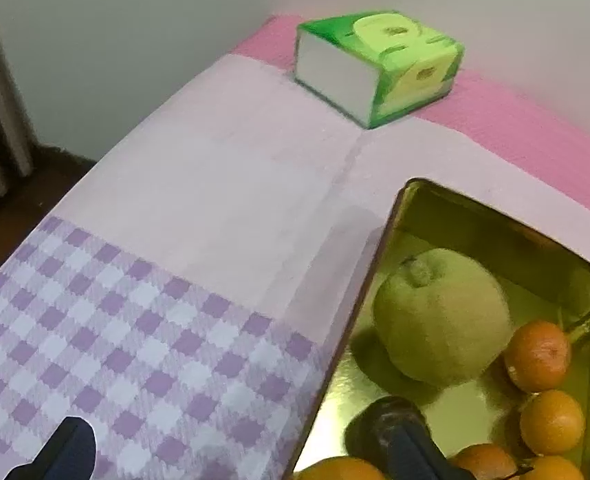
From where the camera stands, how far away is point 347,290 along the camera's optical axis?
0.249 m

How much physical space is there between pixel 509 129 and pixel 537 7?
0.155 metres

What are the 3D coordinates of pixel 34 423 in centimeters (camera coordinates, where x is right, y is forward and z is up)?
(-13.5, 17.4, -9.3)

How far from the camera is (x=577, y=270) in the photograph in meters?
0.235

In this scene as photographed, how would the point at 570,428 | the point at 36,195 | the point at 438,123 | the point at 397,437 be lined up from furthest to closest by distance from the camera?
1. the point at 36,195
2. the point at 438,123
3. the point at 570,428
4. the point at 397,437

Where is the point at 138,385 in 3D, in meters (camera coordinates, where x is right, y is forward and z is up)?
(-0.080, 0.197, -0.074)

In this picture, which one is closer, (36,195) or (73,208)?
(73,208)

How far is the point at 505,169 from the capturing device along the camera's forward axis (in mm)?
352

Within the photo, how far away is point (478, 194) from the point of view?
32.3 centimetres

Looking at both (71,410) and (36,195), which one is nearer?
(71,410)

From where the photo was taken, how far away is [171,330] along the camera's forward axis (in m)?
0.219

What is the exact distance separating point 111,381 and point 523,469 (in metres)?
0.219

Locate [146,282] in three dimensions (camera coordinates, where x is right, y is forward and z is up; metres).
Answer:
(-0.086, 0.236, -0.024)

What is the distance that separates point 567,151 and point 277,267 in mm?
373

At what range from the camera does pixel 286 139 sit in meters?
0.331

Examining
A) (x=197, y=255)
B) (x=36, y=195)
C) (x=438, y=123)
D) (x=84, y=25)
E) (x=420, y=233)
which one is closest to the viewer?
(x=197, y=255)

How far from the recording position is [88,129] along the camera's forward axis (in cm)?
85.1

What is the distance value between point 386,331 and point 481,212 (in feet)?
0.350

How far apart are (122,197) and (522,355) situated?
272 millimetres

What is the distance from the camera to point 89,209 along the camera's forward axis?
266 millimetres

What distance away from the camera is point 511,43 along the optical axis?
410mm

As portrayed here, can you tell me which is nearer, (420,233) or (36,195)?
(420,233)

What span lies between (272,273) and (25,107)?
0.971 m
